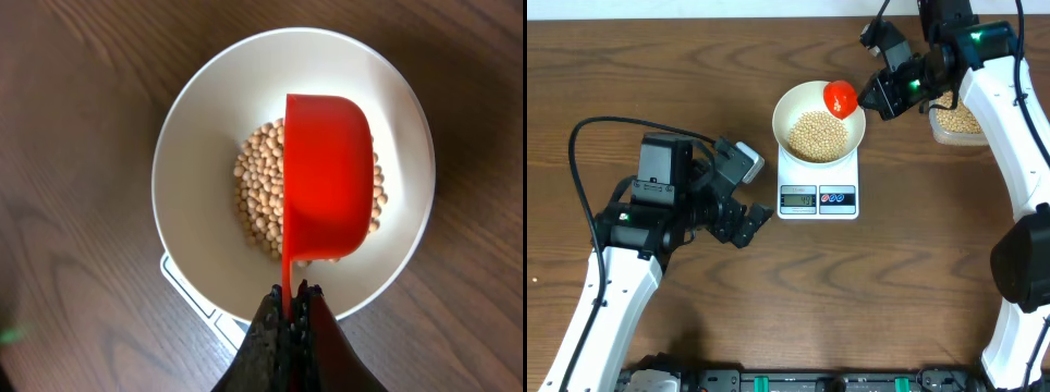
Q1. how far away is pixel (210, 211) from the camera in this shot
Give it in mm. Reply in plain English.
A1. Somewhere near 255 mm.

Q2. how far away is the scoop at (325, 180) from the camera in this shot
Give it in mm. Reply in plain English.
A2. Somewhere near 93 mm.

Q3. how far away is the bowl at (189, 142) from the camera in this shot
Give it in mm. Reply in plain English.
A3. Somewhere near 240 mm.

